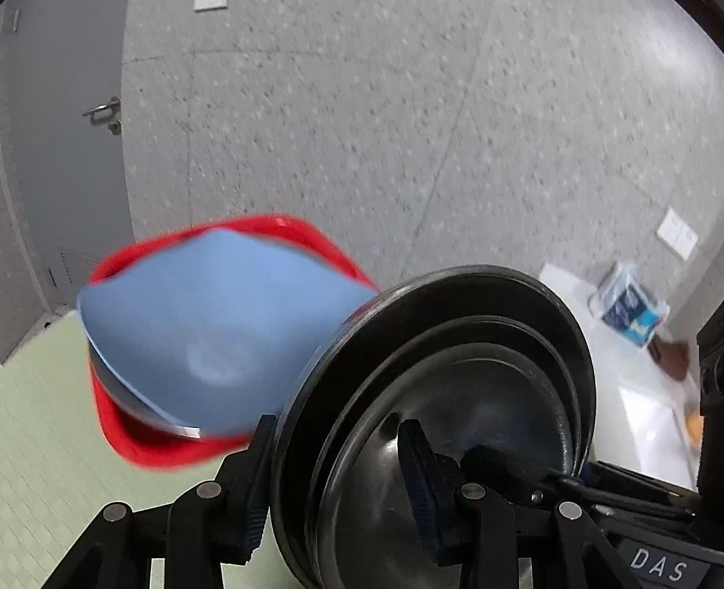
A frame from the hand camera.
Query: Give me the range from the camera to the spot at (93, 249).
Result: 113.2 centimeters
Query: So which is further, the spot at (602, 182) or the spot at (595, 291)?
Result: the spot at (595, 291)
Query: what's the gap in depth from the spot at (412, 451) to the spot at (510, 251)
Result: 88.2 centimeters
Query: The spot at (238, 96) is less than 200 centimeters from camera, true? True or false?
Result: true
Query: Camera distance of the spot at (552, 273)?
Result: 98.3 centimeters
Query: Kindly provide the distance between the spot at (238, 96) and the spot at (412, 451).
Result: 97.1 centimeters
Query: How far is the spot at (93, 249) located from the spot at (510, 251)?
Result: 164.0 centimeters
